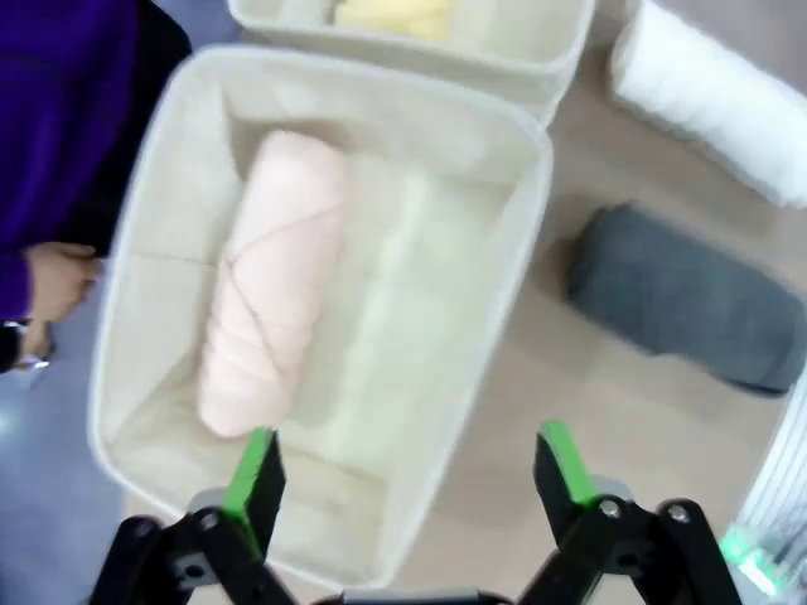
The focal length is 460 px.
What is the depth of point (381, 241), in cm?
35.1
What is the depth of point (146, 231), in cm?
25.6
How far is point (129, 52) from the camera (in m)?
0.411
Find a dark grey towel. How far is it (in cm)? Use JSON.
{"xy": [673, 295], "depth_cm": 26.4}
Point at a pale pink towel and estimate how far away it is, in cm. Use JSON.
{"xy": [275, 267], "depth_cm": 30.0}
